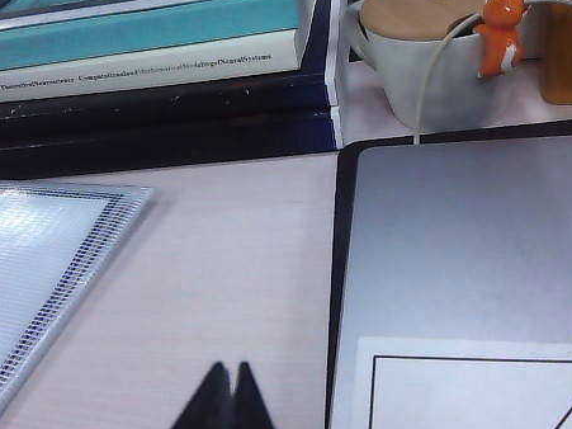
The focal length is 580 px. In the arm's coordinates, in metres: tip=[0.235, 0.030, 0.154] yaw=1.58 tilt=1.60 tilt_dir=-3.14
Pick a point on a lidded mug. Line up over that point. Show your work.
Lidded mug: at (455, 86)
Where the gripper would land: below the picture
Error right in the picture ≈ 0.090 m
Error up in the picture ≈ 0.259 m
Picture right, in the arm's axes = (cos(yaw), sin(yaw)) = (cos(1.58), sin(1.58)) = (-0.009, 1.000)
Picture up, in the arm's axes = (-sin(yaw), cos(yaw)) = (-1.000, -0.009)
Move = error right × picture right + error up × picture up = 0.090 × (-0.009, 1.000) + 0.259 × (-1.000, -0.009) = (-0.260, 0.088) m
Target = tip + move = (0.235, 0.030) + (-0.260, 0.088) = (-0.025, 0.118) m
Distance to move = √((-0.260)² + 0.088²) = 0.274 m
Lined up before the move (within 0.02 m)? 0.274 ≥ 0.02, so no
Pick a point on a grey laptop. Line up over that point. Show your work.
Grey laptop: at (511, 249)
Where the gripper would land: below the picture
Error right in the picture ≈ 0.085 m
Error up in the picture ≈ 0.136 m
Picture right, in the arm's axes = (cos(yaw), sin(yaw)) = (cos(1.58), sin(1.58)) = (-0.009, 1.000)
Picture up, in the arm's axes = (-sin(yaw), cos(yaw)) = (-1.000, -0.009)
Move = error right × picture right + error up × picture up = 0.085 × (-0.009, 1.000) + 0.136 × (-1.000, -0.009) = (-0.137, 0.084) m
Target = tip + move = (0.235, 0.030) + (-0.137, 0.084) = (0.098, 0.114) m
Distance to move = √((-0.137)² + 0.084²) = 0.161 m
Lined up before the move (within 0.02 m)? 0.161 ≥ 0.02, so no
